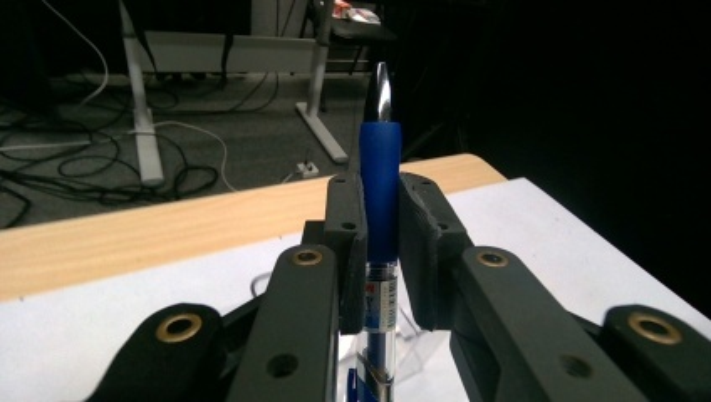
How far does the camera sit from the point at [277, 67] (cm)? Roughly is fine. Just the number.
159
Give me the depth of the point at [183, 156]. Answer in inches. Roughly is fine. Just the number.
57
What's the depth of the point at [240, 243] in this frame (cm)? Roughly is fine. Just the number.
37
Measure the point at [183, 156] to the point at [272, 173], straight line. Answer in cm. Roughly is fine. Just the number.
35
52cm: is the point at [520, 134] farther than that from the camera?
Yes.
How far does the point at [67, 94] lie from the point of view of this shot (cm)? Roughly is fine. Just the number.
161
